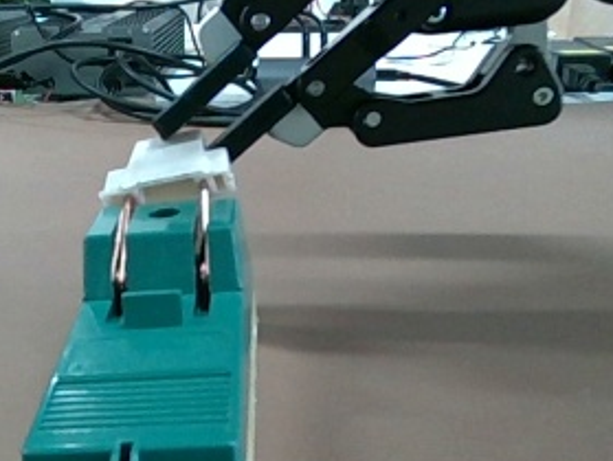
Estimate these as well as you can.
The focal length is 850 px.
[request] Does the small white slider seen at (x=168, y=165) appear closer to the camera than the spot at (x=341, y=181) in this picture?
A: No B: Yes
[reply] B
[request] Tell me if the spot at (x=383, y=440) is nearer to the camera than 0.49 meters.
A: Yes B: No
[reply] A
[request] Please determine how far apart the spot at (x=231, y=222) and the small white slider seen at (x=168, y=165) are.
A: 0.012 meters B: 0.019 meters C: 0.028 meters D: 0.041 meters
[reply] D
